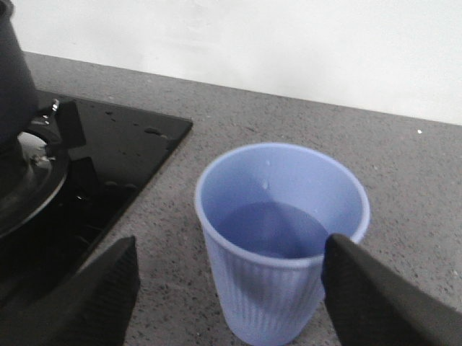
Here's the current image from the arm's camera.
Report the distance the light blue cup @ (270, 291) lies ahead of the fingertips along the gripper's heading. Measure in centimetres. No need to be exact. Answer: approx. 3 cm
I'd like to know the vertical offset, gripper frame, from my fingers' line to the light blue cup. Measure in centimetres. No need to be exact. Answer: 4 cm down
The light blue cup left of the gripper? Reply YES or NO. Answer: NO
